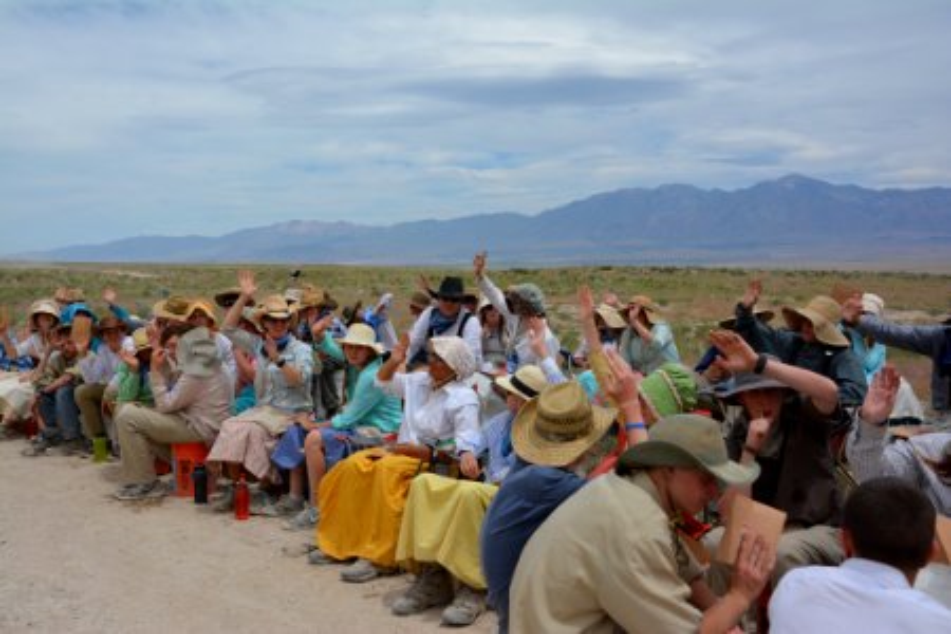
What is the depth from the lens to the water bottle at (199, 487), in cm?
838.3
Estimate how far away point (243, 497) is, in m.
7.914
